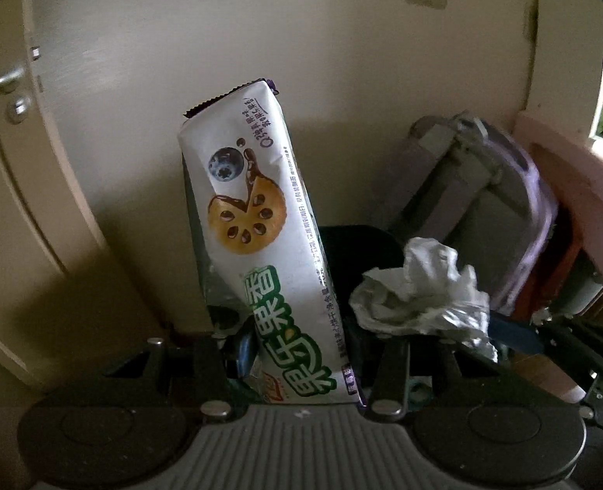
Prompt: Say the depth of the biscuit wrapper @ (258, 235).
Options: 0.129 m | 0.075 m
Response: 0.129 m

Prompt: Say the depth of pixel (394, 60).
Options: 2.012 m | 0.435 m | 0.935 m
Response: 0.435 m

Prompt: Say the depth of pixel (373, 24).
Options: 1.873 m | 0.654 m | 0.386 m | 1.107 m
Response: 0.386 m

Prompt: Say the depth of pixel (246, 116).
Options: 0.502 m | 0.127 m | 0.253 m | 0.996 m
Response: 0.127 m

Prompt: Say the depth of pixel (143, 280).
Options: 0.721 m | 0.421 m
Response: 0.721 m

Prompt: Say the depth of pixel (461, 253).
Options: 0.232 m | 0.382 m | 0.629 m
Response: 0.382 m

Prompt: Pixel (65, 369) is it farther from camera than pixel (350, 457)?
Options: Yes | No
Response: Yes

Prompt: Work out how far pixel (350, 457) is from the biscuit wrapper @ (258, 235).
Options: 0.099 m | 0.159 m
Response: 0.099 m

